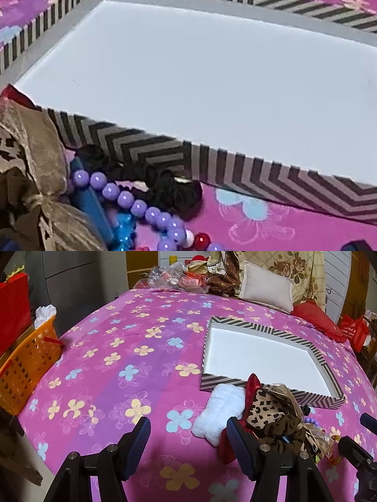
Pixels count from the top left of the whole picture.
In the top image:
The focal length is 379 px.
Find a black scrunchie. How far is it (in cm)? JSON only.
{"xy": [158, 181], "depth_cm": 22.7}
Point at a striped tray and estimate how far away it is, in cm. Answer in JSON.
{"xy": [256, 184], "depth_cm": 21.6}
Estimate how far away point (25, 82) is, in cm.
32.0
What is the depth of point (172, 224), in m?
0.190
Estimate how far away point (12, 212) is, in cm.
17.7
